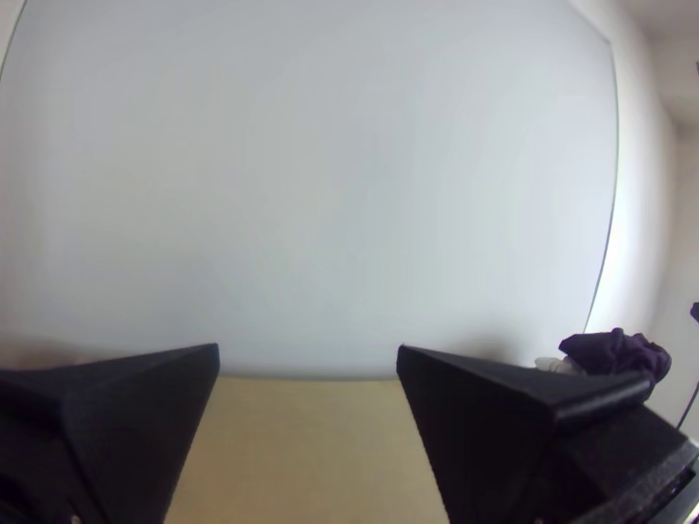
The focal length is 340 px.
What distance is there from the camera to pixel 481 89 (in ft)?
2.30

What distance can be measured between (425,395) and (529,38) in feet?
3.51

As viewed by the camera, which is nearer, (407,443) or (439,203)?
(407,443)

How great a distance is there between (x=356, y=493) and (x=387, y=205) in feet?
1.76

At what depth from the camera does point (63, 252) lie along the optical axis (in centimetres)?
50.4

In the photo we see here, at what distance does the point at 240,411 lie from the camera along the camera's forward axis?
0.46 meters

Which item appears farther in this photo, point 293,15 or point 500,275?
point 500,275

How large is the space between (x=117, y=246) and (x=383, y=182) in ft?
1.83

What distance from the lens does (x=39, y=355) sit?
51.7cm

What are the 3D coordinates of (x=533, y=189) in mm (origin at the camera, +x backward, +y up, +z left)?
(-811, 198, -513)

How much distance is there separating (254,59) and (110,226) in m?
0.44

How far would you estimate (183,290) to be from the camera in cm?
60.2

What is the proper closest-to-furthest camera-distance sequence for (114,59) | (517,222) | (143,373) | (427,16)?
(143,373)
(114,59)
(427,16)
(517,222)

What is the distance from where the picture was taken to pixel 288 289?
0.67 meters

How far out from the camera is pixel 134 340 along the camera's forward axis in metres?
0.59

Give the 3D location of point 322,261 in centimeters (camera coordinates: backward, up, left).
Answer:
(-67.7, 0.1, 5.4)

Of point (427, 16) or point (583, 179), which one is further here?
point (583, 179)

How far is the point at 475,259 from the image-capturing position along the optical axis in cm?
79.3

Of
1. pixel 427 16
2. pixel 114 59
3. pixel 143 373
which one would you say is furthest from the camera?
pixel 427 16

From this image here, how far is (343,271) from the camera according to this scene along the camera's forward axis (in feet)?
2.28

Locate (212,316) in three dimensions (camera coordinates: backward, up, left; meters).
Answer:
(-0.632, -0.112, 0.277)

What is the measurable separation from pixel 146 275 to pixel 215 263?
0.15 meters

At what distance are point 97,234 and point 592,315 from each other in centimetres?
157.1
